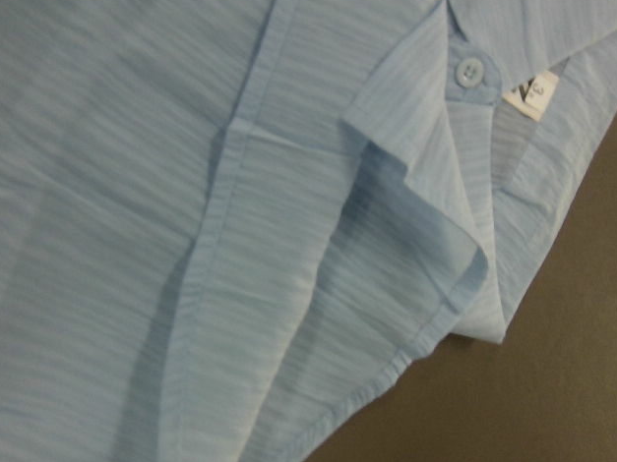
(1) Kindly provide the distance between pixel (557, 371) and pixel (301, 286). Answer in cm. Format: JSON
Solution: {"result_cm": 15.3}
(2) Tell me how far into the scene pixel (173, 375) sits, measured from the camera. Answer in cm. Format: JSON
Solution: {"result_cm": 17.0}
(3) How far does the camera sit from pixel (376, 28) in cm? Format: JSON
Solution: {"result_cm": 18.3}
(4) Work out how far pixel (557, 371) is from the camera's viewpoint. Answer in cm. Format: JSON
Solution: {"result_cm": 23.9}
